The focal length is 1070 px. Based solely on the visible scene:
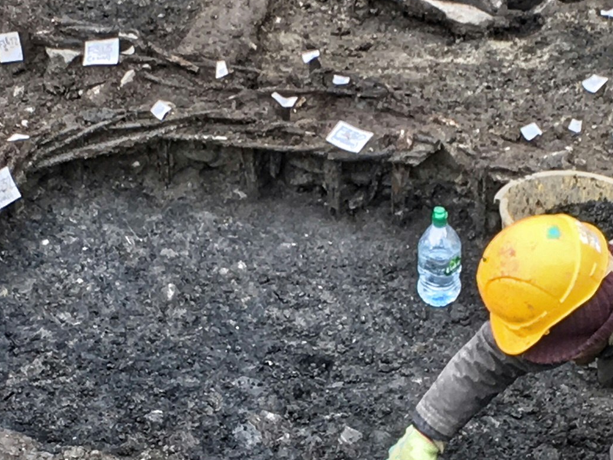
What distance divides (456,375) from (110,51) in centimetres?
319

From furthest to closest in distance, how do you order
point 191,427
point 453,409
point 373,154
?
point 373,154, point 191,427, point 453,409

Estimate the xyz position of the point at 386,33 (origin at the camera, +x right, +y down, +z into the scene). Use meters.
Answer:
(0.47, -1.14, 6.30)

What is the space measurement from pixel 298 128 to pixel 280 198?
1.22ft

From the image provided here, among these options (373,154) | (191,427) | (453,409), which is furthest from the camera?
(373,154)

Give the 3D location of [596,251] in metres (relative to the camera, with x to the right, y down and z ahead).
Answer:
(0.76, 0.06, 2.77)

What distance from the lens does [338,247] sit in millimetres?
5083

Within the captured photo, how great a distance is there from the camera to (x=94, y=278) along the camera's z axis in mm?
4895

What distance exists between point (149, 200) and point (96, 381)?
1279 mm

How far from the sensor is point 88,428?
4125 mm

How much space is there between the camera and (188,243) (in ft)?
16.8

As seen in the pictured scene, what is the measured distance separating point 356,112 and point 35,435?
7.47 ft

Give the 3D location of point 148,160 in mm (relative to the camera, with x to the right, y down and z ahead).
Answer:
(-788, -344, 5429)

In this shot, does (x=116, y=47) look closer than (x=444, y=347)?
No

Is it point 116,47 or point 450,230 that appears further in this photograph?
point 116,47

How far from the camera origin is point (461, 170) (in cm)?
504

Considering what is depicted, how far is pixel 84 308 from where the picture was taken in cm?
473

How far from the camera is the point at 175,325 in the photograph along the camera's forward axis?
464 centimetres

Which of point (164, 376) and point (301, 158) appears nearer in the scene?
point (164, 376)

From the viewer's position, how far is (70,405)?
4.23 meters

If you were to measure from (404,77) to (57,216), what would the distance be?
198cm

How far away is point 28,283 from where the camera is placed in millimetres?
4876

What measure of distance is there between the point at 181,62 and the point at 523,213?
6.58ft
